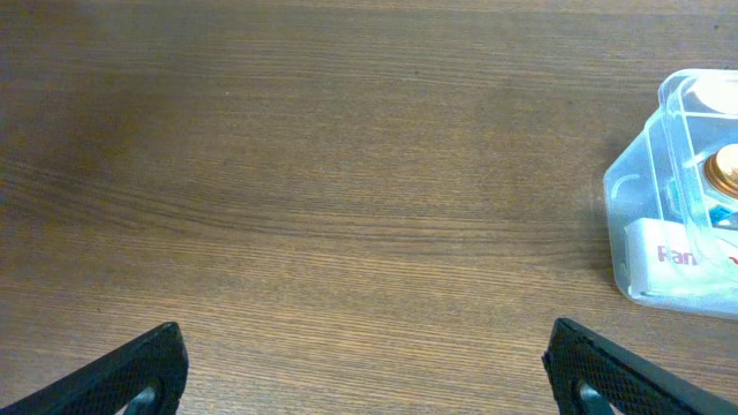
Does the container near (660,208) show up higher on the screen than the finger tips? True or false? true
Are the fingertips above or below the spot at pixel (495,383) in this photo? above
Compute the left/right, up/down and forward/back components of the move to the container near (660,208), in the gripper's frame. right 200 millimeters, then down 39 millimeters, then forward 159 millimeters
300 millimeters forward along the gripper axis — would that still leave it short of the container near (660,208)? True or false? false
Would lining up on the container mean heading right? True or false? true
